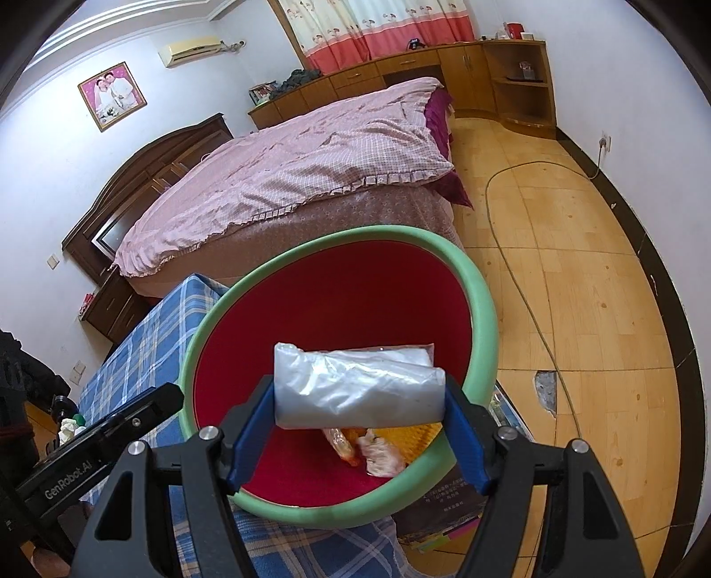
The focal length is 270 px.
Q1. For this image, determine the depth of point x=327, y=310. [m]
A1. Maybe 0.292 meters.

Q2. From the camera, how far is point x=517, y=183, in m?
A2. Looks like 1.126 meters.

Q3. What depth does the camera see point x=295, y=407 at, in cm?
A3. Depth: 10.1 centimeters.

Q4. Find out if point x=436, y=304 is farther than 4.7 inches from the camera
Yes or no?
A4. Yes

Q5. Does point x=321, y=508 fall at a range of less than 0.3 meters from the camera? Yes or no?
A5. Yes

